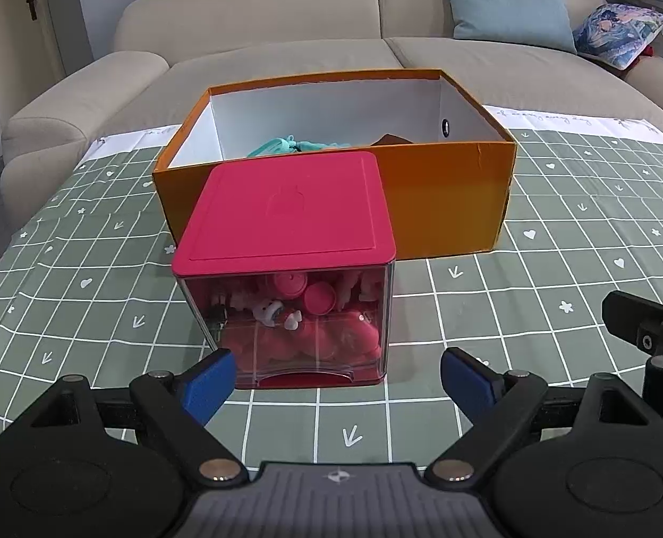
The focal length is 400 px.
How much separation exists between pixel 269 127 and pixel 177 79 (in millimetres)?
671

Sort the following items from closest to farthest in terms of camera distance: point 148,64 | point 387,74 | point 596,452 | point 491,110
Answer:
point 596,452
point 387,74
point 491,110
point 148,64

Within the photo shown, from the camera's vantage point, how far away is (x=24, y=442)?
5.6cm

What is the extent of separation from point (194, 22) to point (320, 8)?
435 mm

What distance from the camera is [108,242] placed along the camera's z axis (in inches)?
16.35

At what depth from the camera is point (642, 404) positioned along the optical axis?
0.067 metres

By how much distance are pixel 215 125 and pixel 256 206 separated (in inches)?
11.56

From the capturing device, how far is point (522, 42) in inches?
38.95

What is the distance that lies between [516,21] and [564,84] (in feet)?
1.358

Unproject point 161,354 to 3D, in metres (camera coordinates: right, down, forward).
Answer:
(-0.139, 0.070, 0.300)

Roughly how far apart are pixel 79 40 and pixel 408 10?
7.787ft

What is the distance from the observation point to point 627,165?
47.9 cm

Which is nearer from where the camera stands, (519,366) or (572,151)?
(519,366)

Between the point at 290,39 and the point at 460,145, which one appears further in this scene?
the point at 290,39

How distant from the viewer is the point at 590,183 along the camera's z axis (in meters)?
0.442

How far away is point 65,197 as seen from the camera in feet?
1.691

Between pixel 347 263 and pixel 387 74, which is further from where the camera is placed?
pixel 387 74

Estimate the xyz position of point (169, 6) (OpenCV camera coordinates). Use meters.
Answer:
(-0.578, -0.922, 1.086)

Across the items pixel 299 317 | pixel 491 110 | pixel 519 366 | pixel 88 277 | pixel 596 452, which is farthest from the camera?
pixel 491 110

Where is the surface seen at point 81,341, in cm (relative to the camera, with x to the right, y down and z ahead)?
(-23.2, 6.8, 31.2)

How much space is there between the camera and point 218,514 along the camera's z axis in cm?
5.0

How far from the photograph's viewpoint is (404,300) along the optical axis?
0.327 m

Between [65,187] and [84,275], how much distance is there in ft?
0.913
